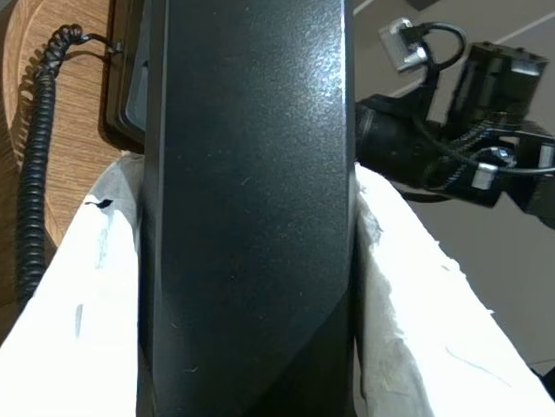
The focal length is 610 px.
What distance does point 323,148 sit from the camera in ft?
0.313

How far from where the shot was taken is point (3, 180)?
1.291 ft

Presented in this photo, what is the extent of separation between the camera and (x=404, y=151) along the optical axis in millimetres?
516

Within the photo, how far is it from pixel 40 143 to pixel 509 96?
13.39 inches

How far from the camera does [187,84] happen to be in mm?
94

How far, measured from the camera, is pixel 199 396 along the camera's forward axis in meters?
0.088

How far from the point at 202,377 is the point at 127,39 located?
1.477 feet

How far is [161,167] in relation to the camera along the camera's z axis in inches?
3.60

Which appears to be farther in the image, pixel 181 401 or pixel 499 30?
pixel 499 30

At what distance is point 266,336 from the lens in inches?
3.55

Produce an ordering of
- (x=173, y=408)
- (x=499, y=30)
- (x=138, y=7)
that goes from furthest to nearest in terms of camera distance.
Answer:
(x=499, y=30) > (x=138, y=7) > (x=173, y=408)

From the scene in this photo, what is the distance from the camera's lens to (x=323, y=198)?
9.4cm

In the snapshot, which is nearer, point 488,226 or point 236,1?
point 236,1

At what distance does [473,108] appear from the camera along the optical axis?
1.586 feet

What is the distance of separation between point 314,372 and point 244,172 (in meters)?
0.031

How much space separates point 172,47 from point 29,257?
33.1 cm

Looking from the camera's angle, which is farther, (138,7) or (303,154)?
(138,7)

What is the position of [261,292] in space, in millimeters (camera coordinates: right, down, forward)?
(-2, 12, 91)

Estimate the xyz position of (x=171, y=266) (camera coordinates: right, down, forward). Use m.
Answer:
(-0.016, 0.009, 0.089)

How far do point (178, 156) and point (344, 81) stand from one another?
29mm

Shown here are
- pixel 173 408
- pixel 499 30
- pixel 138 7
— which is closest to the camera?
pixel 173 408

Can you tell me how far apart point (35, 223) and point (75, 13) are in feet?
0.669

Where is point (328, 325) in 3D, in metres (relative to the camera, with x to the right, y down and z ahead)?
(0.008, 0.017, 0.092)
